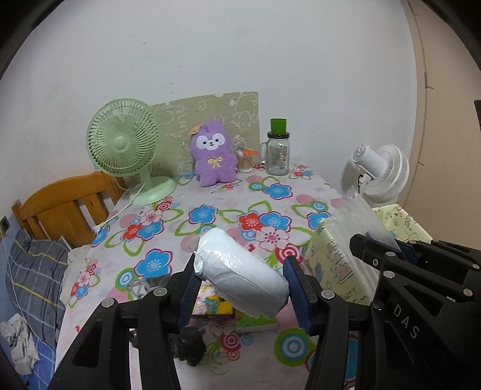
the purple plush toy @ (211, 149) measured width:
12.4 cm
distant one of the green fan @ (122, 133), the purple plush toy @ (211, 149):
the purple plush toy
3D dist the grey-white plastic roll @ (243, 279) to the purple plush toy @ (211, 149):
51.3 cm
